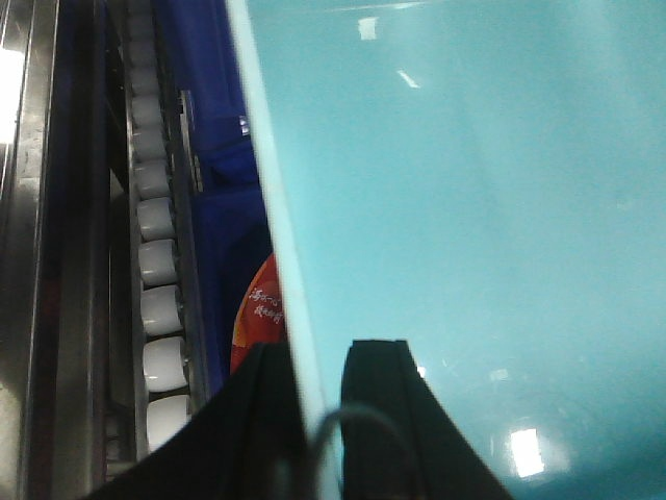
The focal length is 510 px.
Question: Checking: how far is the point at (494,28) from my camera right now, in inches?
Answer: Approximately 9.3 in.

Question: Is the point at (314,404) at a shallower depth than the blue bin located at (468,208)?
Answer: Yes.

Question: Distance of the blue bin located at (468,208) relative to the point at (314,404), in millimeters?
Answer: Approximately 146 mm.

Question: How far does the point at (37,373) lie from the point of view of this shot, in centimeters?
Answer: Approximately 29.1 cm.

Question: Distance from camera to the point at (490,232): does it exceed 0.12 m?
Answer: Yes.

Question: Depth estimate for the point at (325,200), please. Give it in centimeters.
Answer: Approximately 21.8 cm.

